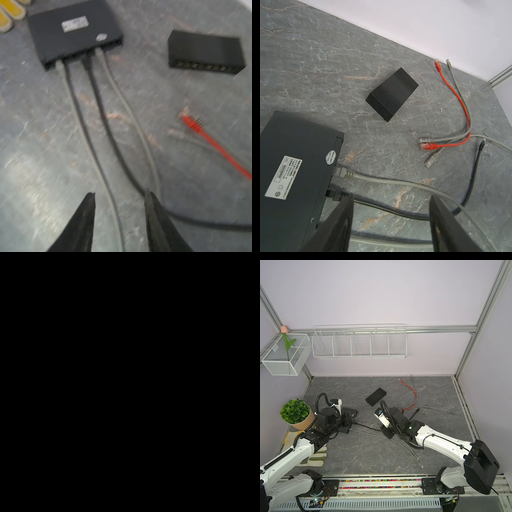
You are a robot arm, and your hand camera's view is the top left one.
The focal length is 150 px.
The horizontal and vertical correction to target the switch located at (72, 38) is 3.3 inches to the left and 3.5 inches up.
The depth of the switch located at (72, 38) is 10.5 inches.
